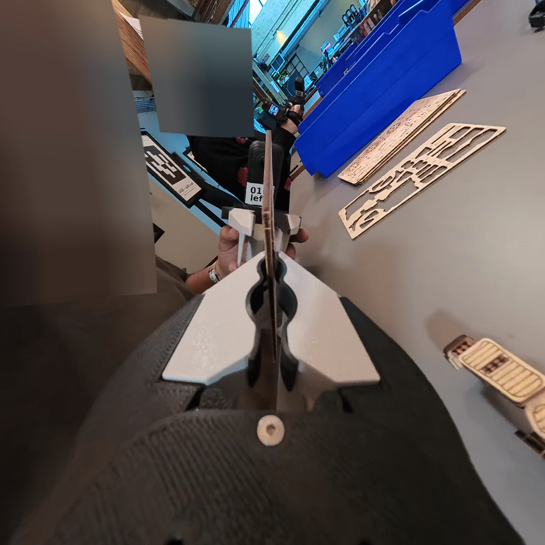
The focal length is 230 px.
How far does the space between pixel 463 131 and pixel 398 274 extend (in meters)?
0.200

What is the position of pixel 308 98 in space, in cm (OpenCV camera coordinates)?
(31.9, -154.4, 203.4)

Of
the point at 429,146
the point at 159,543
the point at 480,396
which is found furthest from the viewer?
the point at 429,146

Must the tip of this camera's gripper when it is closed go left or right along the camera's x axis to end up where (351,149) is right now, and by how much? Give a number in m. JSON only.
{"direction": "right", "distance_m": 0.159}

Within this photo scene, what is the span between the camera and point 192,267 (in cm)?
367.8

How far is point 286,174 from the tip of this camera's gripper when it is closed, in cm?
99.9

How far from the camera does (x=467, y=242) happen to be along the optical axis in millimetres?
173

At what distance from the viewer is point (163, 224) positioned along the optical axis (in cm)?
357.8

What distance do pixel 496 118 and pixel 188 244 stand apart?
386.2 centimetres

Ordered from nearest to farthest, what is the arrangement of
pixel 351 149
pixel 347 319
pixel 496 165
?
pixel 347 319, pixel 496 165, pixel 351 149

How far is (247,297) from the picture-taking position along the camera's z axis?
0.307 ft

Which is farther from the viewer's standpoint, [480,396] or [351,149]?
[351,149]

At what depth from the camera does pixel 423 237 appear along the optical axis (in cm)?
20.6

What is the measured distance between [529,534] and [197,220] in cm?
421.1

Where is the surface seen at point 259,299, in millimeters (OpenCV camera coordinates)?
(-6, 13, 105)

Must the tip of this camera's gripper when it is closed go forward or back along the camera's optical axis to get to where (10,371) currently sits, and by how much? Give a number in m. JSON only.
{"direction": "forward", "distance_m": 0.019}

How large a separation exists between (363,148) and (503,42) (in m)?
0.207

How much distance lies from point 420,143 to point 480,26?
12.47 inches

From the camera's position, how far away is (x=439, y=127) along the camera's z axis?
30.0cm

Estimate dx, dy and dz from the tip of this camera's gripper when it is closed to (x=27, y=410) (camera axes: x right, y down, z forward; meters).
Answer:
(-0.180, 0.116, 0.016)

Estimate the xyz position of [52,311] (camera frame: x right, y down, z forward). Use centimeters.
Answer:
(-20.2, 3.6, 21.0)

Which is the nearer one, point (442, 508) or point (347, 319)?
point (442, 508)

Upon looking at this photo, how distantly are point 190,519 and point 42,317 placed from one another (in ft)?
0.822

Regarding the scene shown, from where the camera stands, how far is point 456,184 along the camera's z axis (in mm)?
216

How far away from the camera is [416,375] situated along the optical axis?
65 millimetres

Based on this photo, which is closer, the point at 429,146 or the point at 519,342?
the point at 519,342

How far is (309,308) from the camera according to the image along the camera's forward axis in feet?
0.291
